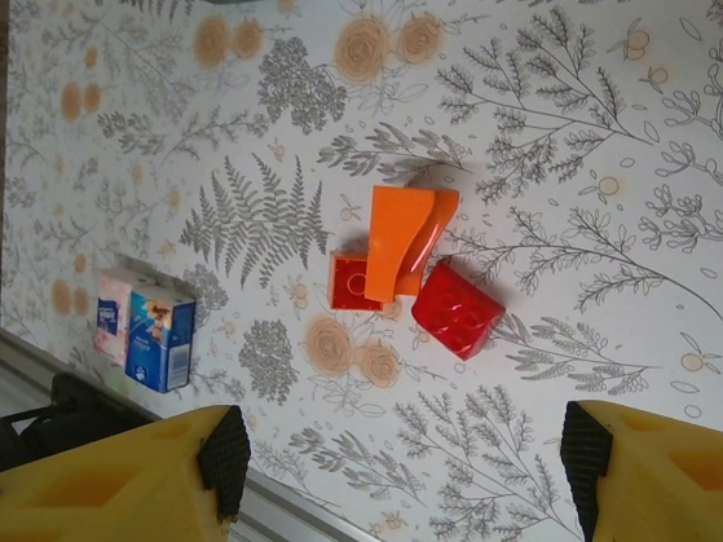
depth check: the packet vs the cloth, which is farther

The packet is the farther one.

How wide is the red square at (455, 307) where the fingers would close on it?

4.4 centimeters or so.

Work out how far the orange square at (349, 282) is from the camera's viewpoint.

The orange square at (349, 282) sits about 30.0 centimeters away.

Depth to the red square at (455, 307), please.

The camera is 26.9 centimeters from the red square at (455, 307).

